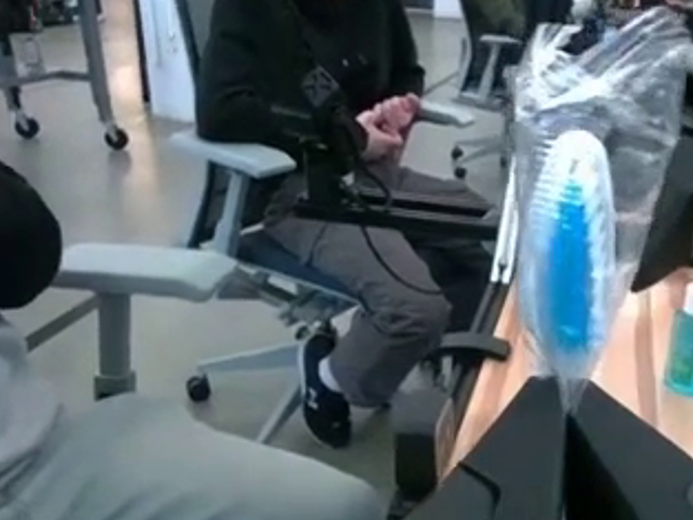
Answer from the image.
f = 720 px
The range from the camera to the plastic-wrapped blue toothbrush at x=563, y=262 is 4 inches.
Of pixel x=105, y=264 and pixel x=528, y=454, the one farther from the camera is pixel x=105, y=264.
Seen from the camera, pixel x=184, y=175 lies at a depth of 152 inches.
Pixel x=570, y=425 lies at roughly 3 inches from the camera.
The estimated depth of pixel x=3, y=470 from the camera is 28 inches.
